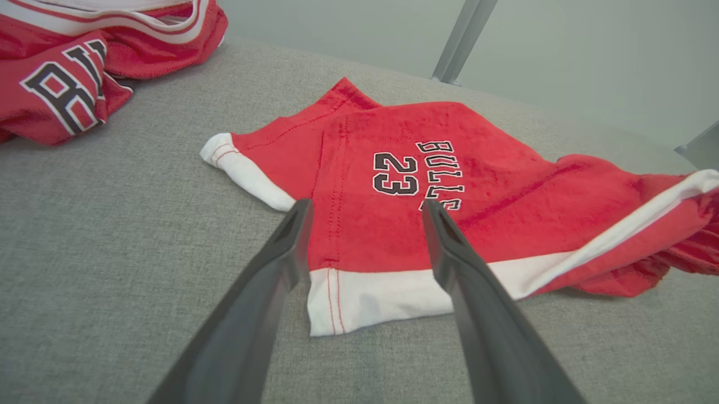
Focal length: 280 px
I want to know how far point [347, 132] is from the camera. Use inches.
Approx. 8.0 in
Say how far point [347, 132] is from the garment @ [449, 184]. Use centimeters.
Approx. 8.2 cm
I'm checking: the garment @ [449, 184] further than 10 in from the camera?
No
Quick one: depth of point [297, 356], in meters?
Approx. 0.129 m
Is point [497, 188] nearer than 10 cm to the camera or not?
No
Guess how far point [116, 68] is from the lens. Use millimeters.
Approx. 191 mm
